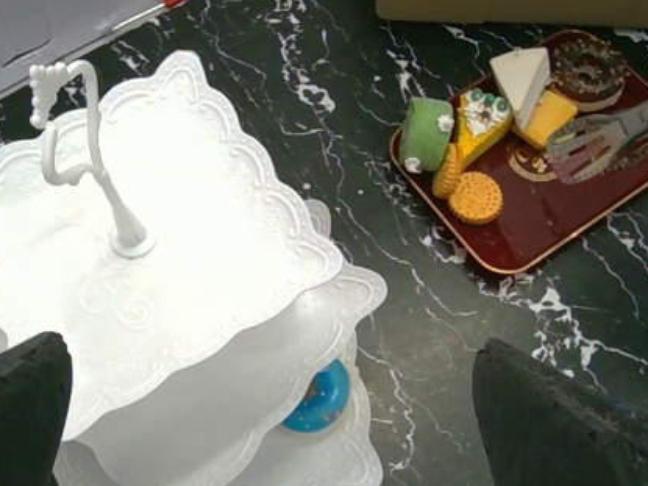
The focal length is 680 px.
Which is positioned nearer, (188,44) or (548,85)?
(548,85)

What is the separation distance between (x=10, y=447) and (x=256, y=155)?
0.744ft

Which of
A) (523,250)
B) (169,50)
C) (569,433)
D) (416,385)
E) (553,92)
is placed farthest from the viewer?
(169,50)

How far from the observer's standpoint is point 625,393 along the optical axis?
541 millimetres

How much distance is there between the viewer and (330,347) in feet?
1.313

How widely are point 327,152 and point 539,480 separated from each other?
0.535 metres

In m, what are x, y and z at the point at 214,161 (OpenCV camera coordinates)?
(-0.053, -0.039, 0.323)

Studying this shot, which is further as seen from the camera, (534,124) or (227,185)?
(534,124)

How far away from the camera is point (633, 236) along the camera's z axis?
1.961ft

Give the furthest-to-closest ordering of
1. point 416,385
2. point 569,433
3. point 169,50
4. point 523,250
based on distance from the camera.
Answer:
point 169,50
point 523,250
point 416,385
point 569,433

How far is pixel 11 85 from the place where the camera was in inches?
26.51

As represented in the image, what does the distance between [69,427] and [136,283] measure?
6.9cm

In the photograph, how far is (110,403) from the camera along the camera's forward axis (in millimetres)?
273

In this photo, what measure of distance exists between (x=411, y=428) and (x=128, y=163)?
0.320m

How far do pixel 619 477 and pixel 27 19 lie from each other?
69.5 cm

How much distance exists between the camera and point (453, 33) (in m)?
0.688

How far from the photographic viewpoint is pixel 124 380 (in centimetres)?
27.8

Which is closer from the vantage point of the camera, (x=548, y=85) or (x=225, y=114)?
(x=225, y=114)

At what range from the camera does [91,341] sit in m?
0.286

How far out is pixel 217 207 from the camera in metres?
0.318

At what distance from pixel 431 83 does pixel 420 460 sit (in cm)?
35.2

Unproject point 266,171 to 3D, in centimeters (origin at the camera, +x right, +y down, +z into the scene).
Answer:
(-2.8, -3.4, 32.2)

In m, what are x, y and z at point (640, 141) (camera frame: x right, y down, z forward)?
(0.211, -0.067, 0.467)
